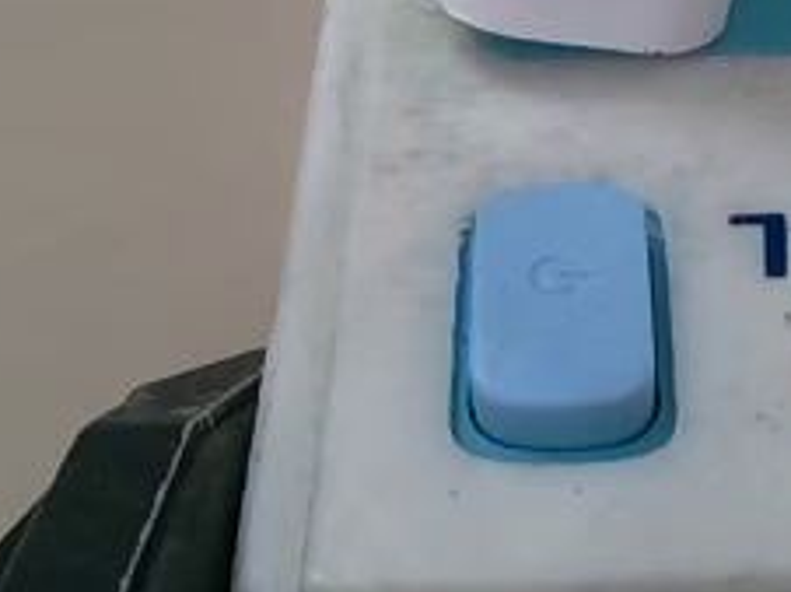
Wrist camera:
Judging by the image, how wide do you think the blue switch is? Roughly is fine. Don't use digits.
one centimetre
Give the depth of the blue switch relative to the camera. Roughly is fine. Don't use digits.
eight centimetres
